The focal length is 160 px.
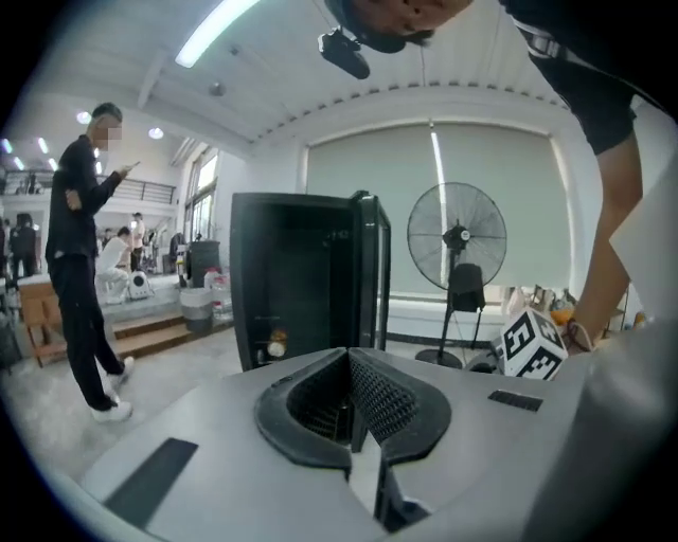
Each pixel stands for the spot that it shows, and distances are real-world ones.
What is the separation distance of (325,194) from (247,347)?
2.027m

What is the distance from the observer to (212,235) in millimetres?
2786

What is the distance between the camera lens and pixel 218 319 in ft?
5.230

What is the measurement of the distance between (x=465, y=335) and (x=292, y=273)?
1704 mm

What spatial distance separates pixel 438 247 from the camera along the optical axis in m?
1.015

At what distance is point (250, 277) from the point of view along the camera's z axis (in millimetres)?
442

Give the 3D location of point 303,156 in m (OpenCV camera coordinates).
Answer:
(-0.588, -1.659, 1.980)

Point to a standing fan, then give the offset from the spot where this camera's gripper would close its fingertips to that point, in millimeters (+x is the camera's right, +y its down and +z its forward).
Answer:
[455, 238], offset (770, -281, 876)

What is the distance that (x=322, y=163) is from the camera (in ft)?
6.443

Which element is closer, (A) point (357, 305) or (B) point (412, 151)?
(A) point (357, 305)

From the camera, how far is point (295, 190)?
1.924 m

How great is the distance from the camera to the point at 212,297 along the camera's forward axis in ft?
4.989

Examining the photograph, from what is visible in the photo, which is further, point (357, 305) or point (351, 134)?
point (351, 134)

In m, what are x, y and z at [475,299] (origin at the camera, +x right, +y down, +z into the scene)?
(1.210, 0.261, 1.230)

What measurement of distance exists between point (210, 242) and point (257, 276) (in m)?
2.444

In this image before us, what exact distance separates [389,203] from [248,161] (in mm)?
2523

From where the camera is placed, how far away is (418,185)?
1566 mm

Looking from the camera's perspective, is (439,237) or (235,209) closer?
(235,209)
